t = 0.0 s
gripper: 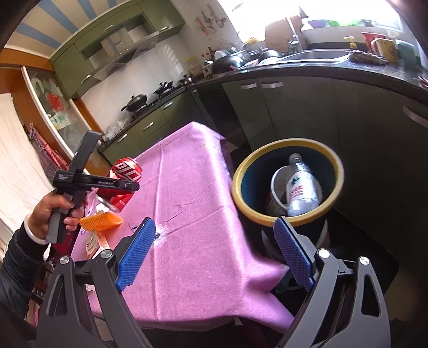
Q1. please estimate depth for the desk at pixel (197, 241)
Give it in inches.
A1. Its depth is about 8.8 inches.

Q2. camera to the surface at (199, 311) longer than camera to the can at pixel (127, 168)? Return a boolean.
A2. False

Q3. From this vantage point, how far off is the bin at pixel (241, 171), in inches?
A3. The bin at pixel (241, 171) sits about 14.4 inches away.

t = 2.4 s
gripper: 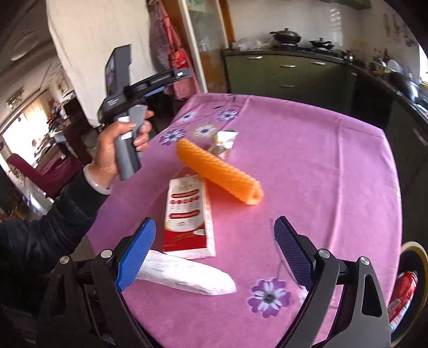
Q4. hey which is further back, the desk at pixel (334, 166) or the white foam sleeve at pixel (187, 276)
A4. That's the desk.

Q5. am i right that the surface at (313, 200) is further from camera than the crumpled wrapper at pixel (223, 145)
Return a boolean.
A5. False

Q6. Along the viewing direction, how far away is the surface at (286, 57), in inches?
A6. Looks like 45.6 inches.

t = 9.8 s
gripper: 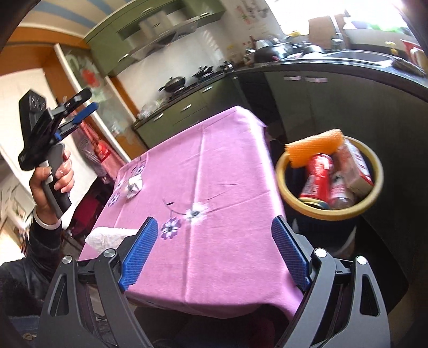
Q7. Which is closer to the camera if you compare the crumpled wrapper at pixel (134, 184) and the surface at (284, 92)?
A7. That's the crumpled wrapper at pixel (134, 184).

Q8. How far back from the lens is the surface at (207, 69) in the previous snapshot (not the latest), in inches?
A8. 47.3 inches from the camera.

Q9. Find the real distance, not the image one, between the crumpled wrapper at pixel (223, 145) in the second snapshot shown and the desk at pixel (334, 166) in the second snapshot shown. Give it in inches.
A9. ~8.0 inches

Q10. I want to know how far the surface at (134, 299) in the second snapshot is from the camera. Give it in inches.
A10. Estimated at 5.9 inches.

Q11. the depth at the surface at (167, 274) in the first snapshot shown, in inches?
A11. The surface at (167, 274) in the first snapshot shown sits about 7.9 inches away.

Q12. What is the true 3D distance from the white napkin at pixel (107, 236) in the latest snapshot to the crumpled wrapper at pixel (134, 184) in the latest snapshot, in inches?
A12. The distance is about 8.3 inches.

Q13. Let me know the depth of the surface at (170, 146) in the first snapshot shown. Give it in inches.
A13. The depth is 21.3 inches.

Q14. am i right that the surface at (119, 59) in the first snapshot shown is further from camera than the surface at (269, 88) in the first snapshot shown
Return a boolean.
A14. True

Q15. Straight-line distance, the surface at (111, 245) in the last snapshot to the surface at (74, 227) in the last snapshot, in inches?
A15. Roughly 62.2 inches.

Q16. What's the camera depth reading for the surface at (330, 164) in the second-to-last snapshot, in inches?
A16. Depth: 9.4 inches.

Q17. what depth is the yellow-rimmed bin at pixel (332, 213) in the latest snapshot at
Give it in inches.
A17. Estimated at 7.6 inches.

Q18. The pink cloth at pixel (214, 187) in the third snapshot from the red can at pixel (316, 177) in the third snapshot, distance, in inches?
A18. Close to 7.4 inches.

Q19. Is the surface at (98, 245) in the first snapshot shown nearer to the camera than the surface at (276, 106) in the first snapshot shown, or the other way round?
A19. The surface at (98, 245) in the first snapshot shown is closest.

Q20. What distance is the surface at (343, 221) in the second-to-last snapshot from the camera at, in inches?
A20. Roughly 6.6 inches.

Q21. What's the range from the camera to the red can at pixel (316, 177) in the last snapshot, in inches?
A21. About 9.6 inches.

